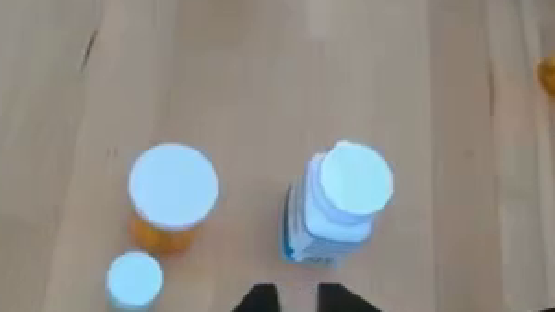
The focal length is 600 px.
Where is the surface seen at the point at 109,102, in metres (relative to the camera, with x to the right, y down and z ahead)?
(-0.108, -0.034, 0.381)

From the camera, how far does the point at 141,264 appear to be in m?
0.281

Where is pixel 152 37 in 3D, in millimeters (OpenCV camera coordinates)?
(-86, -79, 408)

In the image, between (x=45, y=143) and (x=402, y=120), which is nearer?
(x=45, y=143)

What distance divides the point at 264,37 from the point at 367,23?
0.082 metres

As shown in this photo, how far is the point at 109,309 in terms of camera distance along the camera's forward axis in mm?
327

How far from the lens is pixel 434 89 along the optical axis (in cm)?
44.7

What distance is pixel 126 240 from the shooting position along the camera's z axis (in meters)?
0.346

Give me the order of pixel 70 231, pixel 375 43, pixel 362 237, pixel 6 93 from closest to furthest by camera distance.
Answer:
1. pixel 362 237
2. pixel 70 231
3. pixel 6 93
4. pixel 375 43

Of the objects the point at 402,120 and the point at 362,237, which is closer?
the point at 362,237

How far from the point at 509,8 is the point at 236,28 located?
0.227 m

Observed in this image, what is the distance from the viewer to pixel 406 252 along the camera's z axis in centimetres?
38.7

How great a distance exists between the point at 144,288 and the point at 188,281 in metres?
0.070

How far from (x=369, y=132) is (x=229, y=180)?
107 mm

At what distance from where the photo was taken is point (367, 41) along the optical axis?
17.74 inches

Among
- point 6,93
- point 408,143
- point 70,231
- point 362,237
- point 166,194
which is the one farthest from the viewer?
point 408,143

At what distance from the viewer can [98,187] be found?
35.6 centimetres

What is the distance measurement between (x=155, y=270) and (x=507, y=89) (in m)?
0.312

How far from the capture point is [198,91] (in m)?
0.400

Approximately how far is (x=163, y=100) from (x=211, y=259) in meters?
0.110

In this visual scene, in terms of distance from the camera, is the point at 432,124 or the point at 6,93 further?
the point at 432,124

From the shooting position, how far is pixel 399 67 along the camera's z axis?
1.467 feet

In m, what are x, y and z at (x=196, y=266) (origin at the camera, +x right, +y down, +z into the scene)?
(-0.049, 0.066, 0.350)
